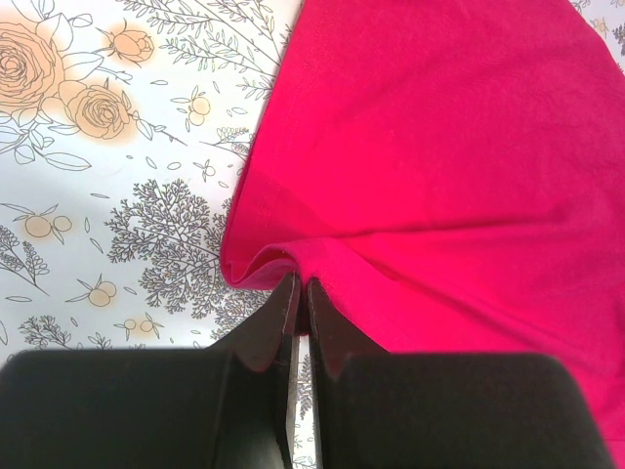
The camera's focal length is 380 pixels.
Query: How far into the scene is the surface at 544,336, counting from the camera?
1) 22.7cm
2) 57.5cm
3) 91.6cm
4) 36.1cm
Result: 4)
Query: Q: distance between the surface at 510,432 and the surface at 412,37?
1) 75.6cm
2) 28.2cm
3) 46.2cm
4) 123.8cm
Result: 2)
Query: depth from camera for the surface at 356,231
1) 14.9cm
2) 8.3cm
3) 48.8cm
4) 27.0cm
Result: 4)
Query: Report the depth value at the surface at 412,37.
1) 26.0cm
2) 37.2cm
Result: 1)
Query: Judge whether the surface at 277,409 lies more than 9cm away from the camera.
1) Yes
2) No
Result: 2)
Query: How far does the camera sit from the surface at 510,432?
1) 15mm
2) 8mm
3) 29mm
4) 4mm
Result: 3)
